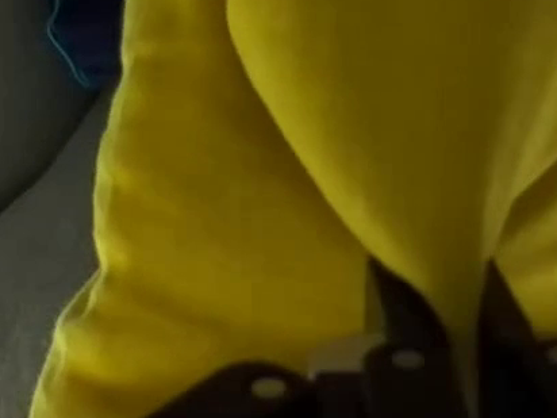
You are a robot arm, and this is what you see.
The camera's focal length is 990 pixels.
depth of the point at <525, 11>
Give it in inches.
7.1 inches
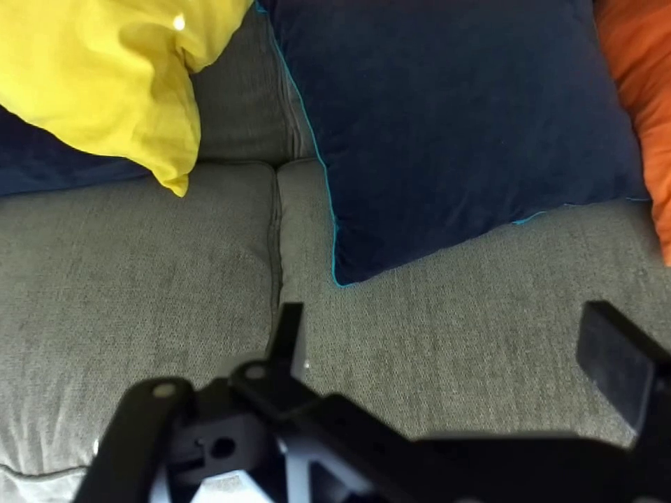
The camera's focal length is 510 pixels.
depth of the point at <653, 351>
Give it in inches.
4.9 inches
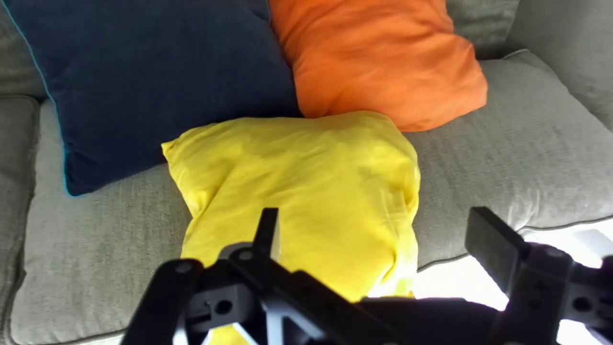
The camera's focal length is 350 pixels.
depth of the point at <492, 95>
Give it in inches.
31.6 inches
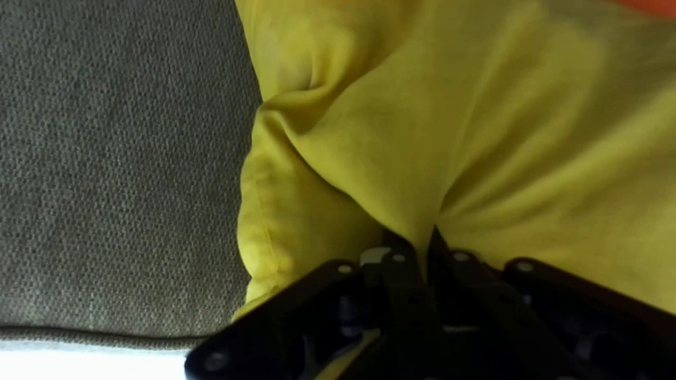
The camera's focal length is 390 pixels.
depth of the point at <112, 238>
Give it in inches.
9.4 inches
